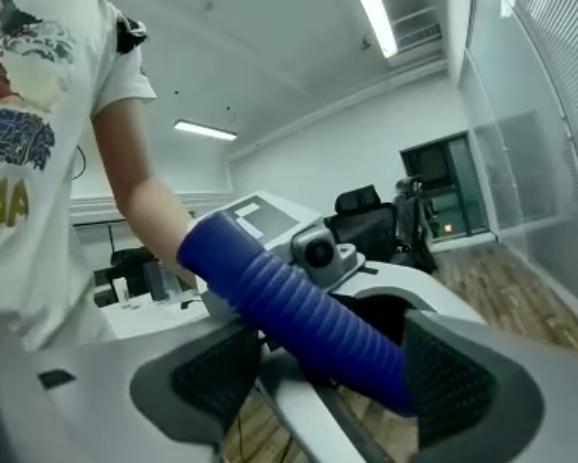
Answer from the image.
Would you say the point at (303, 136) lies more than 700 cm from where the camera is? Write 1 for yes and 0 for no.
0
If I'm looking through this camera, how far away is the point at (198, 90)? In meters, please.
3.325
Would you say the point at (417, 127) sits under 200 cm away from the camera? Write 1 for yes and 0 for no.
0
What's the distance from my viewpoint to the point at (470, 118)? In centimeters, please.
247.2
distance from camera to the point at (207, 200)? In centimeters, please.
509.6
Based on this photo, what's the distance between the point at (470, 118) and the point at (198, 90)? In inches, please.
172.2
